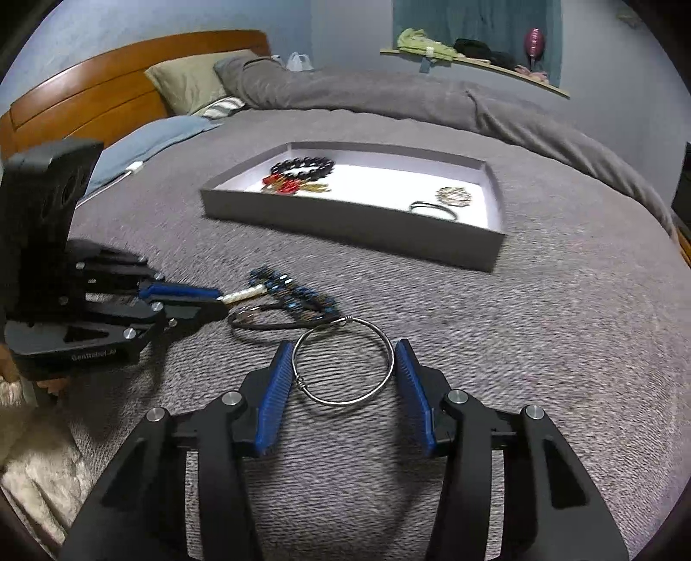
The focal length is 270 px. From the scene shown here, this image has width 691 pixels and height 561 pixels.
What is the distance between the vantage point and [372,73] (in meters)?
1.008

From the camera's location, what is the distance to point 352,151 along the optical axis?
0.345 meters

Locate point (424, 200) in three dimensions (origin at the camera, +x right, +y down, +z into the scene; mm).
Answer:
(88, -89, 265)

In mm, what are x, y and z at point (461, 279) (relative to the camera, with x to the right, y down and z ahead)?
(82, -3, 172)

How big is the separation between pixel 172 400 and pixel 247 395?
72mm

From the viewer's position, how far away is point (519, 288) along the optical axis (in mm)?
162

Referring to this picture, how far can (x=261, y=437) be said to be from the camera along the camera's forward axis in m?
0.066

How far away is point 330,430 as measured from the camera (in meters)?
0.106

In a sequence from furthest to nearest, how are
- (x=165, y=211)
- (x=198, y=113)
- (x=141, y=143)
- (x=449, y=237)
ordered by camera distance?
(x=198, y=113) → (x=141, y=143) → (x=165, y=211) → (x=449, y=237)

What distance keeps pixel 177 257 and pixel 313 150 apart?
259mm

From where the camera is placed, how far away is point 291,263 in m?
0.192

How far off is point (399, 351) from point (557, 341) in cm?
11.1

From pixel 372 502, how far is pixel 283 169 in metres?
0.379

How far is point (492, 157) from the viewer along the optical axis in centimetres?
41.4

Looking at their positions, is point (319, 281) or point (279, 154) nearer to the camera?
point (319, 281)

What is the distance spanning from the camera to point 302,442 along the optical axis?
0.335 feet

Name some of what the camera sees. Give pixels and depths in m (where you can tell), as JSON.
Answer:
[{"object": "grey blanket", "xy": [497, 367], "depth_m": 0.119}, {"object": "thin silver wire bangle", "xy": [343, 360]}]

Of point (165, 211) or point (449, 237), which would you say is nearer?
point (449, 237)
